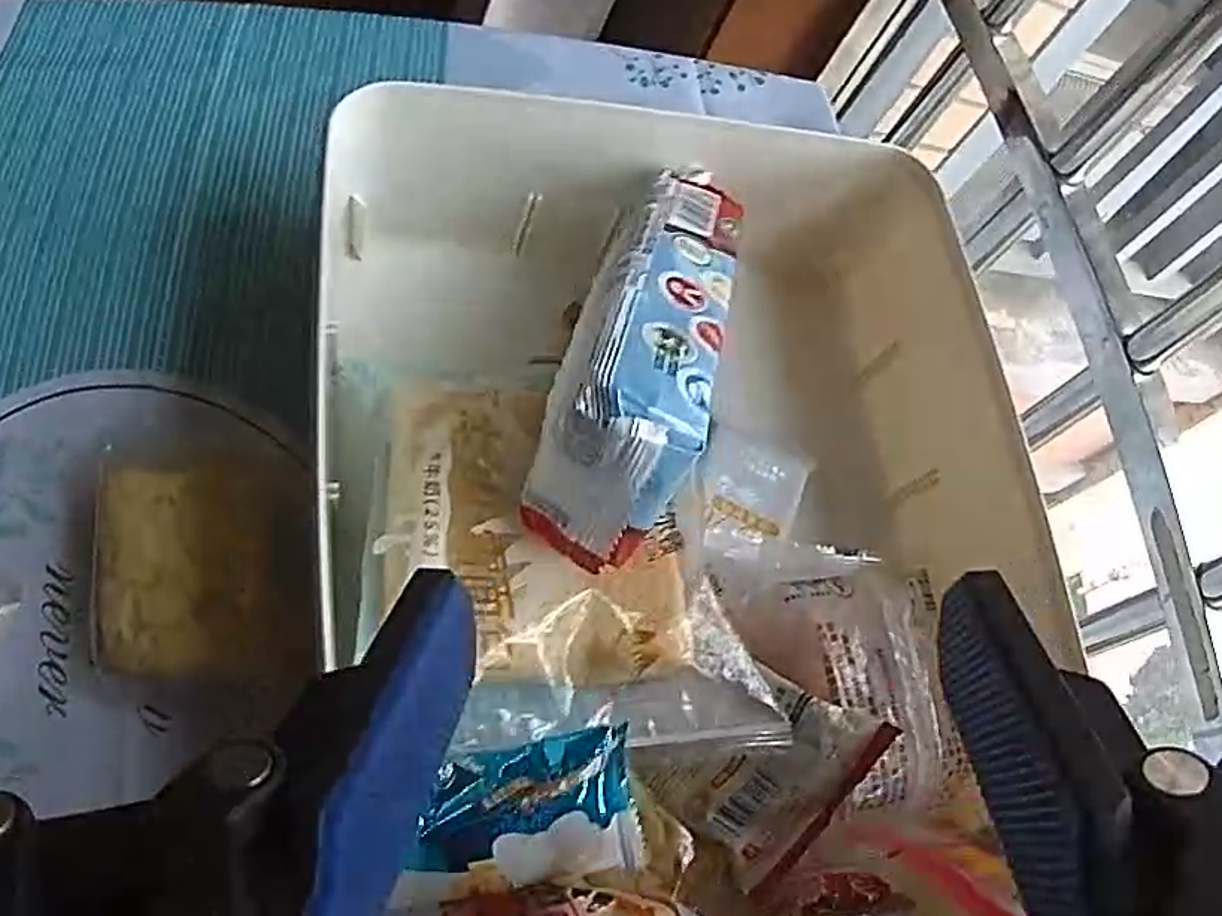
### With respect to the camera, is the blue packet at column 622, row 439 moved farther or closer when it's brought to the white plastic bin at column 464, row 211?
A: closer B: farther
B

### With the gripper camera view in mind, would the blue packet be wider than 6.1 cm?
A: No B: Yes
A

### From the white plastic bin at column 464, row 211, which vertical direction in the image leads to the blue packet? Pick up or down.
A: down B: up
A

